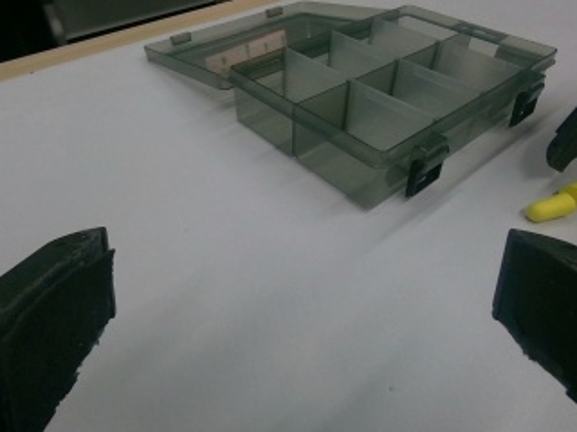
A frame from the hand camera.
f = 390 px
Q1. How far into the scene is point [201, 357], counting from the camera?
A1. 16.2 cm

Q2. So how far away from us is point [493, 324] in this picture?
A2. 17.9 cm

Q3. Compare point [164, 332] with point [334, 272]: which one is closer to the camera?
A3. point [164, 332]

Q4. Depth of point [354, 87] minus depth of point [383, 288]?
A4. 5.6 cm

